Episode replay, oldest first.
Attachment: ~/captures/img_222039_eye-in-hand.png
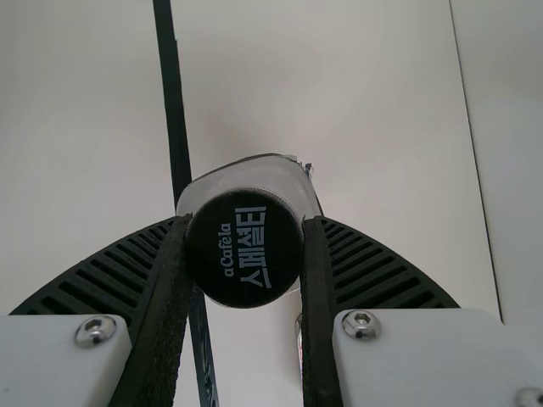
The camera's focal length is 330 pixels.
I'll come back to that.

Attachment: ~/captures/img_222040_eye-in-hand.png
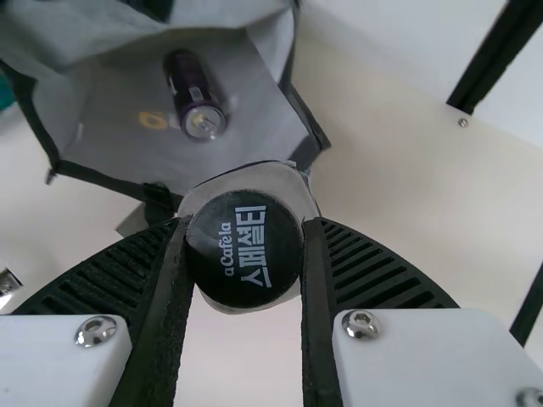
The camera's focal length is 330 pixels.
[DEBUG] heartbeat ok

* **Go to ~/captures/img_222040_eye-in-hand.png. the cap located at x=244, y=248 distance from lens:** 0.10 m
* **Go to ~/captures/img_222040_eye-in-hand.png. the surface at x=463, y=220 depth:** 0.42 m
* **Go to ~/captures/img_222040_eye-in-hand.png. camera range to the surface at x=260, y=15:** 0.27 m
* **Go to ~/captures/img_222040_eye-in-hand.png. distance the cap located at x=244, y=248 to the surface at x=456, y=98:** 0.49 m
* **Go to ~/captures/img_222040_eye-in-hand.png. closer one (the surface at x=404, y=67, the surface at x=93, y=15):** The surface at x=93, y=15
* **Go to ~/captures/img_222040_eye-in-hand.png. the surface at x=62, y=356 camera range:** 0.06 m
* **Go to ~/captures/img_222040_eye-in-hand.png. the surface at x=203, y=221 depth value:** 0.11 m
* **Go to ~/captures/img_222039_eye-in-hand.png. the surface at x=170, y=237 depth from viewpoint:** 0.11 m
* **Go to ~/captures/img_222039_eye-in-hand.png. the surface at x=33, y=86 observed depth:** 0.34 m
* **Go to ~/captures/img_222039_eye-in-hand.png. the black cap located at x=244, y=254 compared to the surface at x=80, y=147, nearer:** The black cap located at x=244, y=254
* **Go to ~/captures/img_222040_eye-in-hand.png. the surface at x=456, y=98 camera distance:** 0.48 m
